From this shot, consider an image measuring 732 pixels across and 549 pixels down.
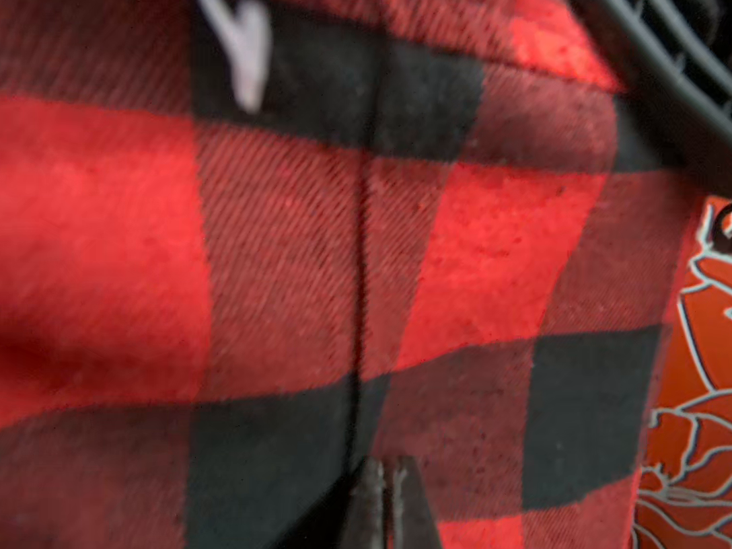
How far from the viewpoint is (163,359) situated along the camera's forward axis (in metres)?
0.065

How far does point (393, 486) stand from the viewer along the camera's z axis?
0.088 m

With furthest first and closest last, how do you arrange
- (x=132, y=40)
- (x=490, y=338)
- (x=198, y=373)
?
(x=490, y=338) → (x=198, y=373) → (x=132, y=40)

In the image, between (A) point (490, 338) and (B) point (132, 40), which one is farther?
(A) point (490, 338)

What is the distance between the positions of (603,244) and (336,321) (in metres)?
0.060

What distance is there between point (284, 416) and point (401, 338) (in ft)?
0.077

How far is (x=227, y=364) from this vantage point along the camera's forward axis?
0.070 meters

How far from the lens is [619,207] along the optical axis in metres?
0.090

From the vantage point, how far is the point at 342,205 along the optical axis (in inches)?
2.60

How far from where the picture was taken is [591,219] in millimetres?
88

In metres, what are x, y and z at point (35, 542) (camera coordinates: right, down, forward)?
(-0.045, 0.034, 0.069)

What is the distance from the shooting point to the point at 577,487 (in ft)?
0.387

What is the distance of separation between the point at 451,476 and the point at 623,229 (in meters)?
0.063

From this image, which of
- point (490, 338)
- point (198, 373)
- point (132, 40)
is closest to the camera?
point (132, 40)

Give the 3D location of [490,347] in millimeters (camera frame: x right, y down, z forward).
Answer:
(27, 14, 96)

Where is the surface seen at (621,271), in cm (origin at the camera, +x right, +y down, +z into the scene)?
(5.8, -0.1, 9.9)

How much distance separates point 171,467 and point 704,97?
11.0 centimetres

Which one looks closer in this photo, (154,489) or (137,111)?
(137,111)

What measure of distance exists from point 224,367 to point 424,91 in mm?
47

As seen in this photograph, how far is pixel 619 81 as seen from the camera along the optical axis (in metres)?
0.077

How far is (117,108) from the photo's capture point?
0.165 feet

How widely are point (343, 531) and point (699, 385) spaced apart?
2.122 feet
